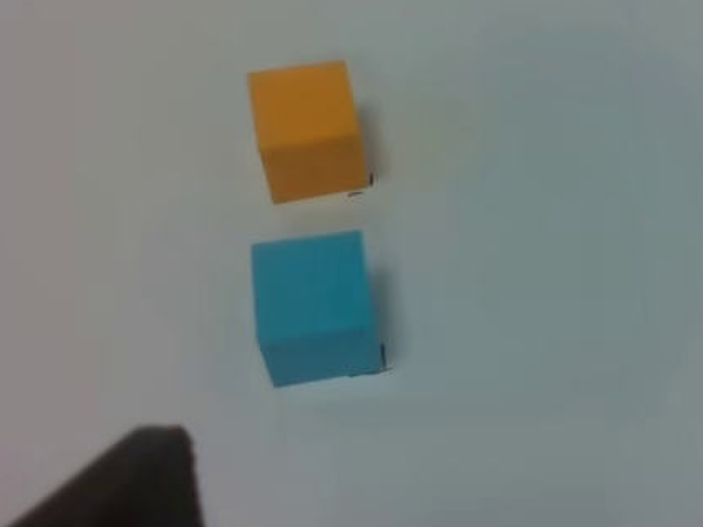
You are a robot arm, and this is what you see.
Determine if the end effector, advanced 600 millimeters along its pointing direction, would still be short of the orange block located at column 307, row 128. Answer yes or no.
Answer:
no
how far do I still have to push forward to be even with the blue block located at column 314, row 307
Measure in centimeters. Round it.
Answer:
roughly 22 centimeters
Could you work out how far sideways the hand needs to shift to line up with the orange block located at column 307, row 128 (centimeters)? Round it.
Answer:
7 centimeters left
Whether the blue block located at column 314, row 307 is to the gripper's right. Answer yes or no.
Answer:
no
